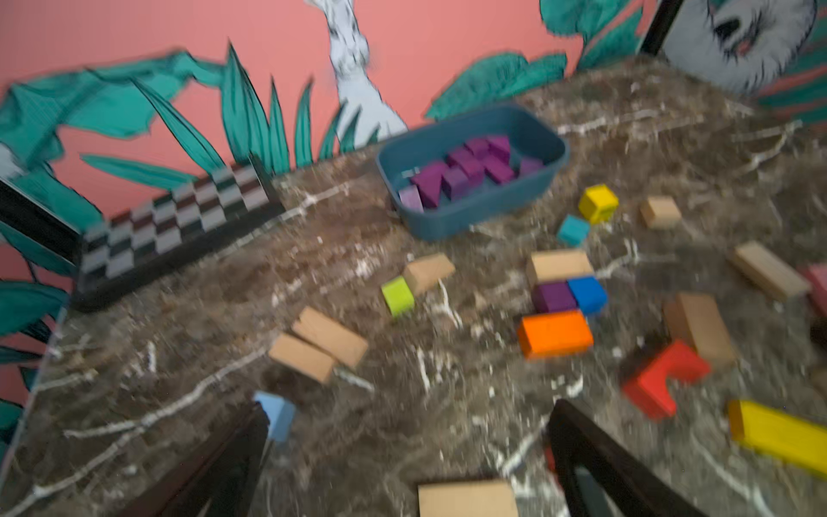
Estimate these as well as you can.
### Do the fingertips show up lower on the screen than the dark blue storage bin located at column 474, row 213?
Yes

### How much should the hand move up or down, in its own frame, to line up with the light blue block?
Down 15.7 cm

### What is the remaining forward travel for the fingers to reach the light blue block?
10.9 cm

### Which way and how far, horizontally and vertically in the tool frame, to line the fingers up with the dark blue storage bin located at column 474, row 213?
Right 8.7 cm, down 3.8 cm

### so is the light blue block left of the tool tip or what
Yes

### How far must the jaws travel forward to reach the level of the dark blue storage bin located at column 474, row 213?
28.8 cm

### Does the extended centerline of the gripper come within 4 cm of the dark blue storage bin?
No

